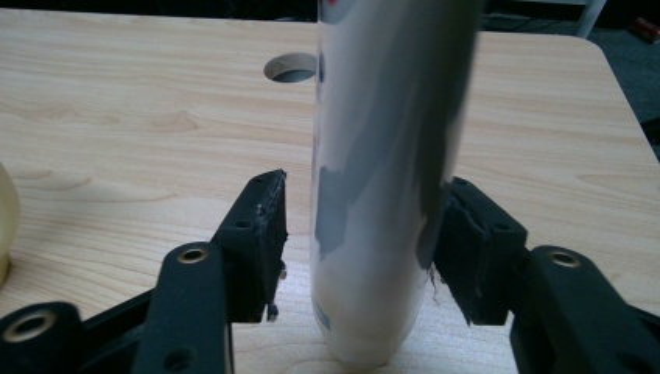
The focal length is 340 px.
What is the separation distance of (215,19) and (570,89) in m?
0.343

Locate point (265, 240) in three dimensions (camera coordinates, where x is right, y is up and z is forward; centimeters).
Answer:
(-1.5, -1.3, 8.0)

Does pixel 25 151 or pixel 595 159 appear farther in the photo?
pixel 25 151

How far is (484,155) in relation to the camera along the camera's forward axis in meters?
0.210

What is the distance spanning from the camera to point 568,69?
0.864 feet

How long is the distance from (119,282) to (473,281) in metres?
0.169

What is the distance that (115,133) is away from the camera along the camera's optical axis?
0.249m

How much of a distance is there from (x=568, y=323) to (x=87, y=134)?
0.301 m

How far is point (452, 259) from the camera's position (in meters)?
0.088

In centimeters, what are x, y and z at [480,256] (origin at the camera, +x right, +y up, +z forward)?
(3.4, -1.6, 7.5)

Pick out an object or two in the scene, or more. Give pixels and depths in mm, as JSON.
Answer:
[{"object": "upright white tube", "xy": [389, 170], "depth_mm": 63}]

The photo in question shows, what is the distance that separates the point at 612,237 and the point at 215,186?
0.217 m

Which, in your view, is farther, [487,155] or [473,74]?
[473,74]

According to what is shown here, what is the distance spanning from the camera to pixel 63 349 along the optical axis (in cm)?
5.5

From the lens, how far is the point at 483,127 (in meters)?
0.227

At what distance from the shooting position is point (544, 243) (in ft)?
0.551

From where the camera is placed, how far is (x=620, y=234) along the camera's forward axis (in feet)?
0.554

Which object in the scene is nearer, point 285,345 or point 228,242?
point 228,242
